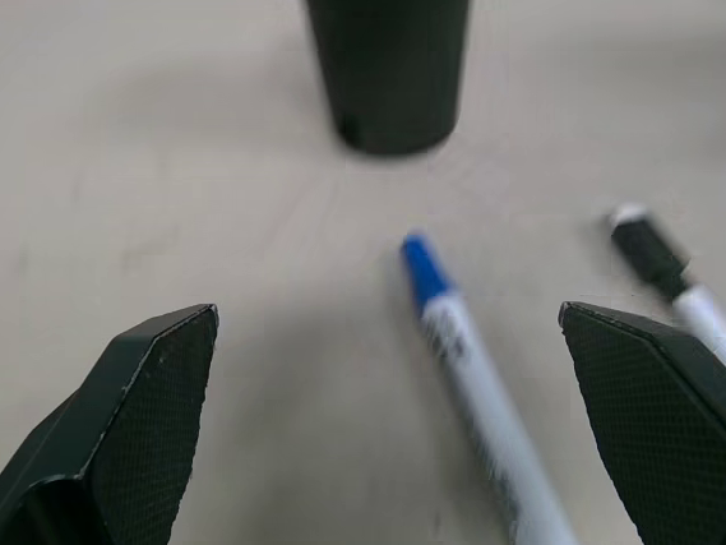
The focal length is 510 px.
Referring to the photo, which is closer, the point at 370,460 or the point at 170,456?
the point at 170,456

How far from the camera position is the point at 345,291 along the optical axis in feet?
0.558

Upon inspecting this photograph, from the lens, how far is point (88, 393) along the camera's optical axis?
6.4cm

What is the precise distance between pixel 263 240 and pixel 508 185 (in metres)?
0.095

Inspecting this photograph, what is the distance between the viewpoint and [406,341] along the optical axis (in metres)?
0.157

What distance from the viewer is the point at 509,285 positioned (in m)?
0.164

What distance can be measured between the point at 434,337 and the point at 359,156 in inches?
3.74

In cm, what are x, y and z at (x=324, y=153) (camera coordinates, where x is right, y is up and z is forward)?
(-1.6, 5.0, 21.4)

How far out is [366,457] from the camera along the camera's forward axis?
136 mm

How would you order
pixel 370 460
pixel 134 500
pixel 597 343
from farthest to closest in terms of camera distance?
pixel 370 460, pixel 597 343, pixel 134 500

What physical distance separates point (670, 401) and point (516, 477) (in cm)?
6.2

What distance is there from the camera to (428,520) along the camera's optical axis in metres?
0.127

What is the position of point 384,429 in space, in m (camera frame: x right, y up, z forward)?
(0.006, -0.044, 0.141)

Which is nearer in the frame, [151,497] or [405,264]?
[151,497]

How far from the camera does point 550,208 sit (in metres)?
0.183

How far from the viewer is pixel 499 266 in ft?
0.556

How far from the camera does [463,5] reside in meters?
0.169

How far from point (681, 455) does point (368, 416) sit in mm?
88

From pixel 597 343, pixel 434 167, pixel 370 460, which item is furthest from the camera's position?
pixel 434 167

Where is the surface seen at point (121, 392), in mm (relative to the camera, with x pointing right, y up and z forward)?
(-31, -16, 63)

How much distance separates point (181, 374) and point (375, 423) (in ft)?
0.243

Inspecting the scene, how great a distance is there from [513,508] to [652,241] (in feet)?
0.316

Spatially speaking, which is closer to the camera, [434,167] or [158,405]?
[158,405]
